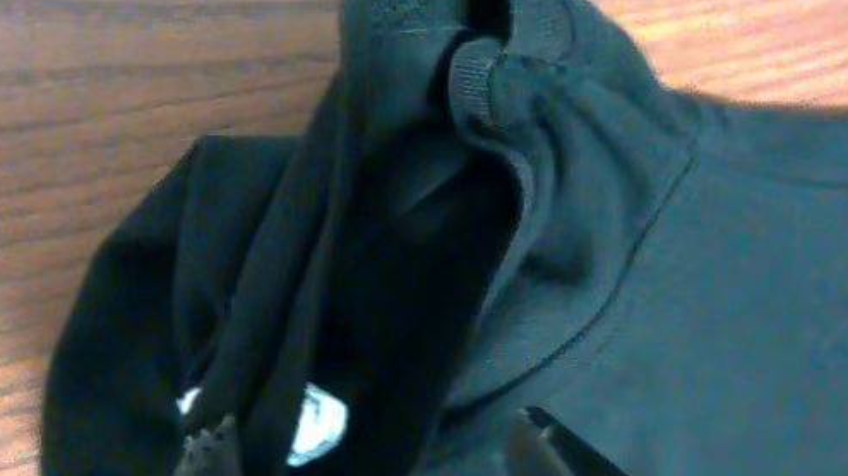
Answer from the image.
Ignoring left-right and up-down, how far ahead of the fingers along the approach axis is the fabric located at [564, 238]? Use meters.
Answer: About 0.055 meters
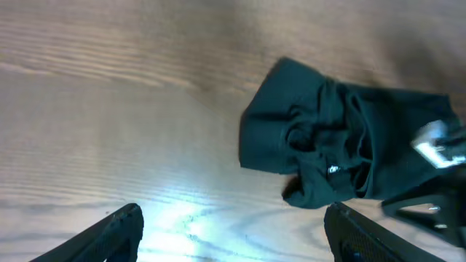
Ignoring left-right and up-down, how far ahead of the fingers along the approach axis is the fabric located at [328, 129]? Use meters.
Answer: About 0.271 meters
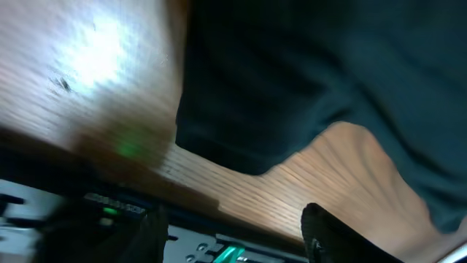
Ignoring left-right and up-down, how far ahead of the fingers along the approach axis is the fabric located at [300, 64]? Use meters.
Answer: About 0.104 meters
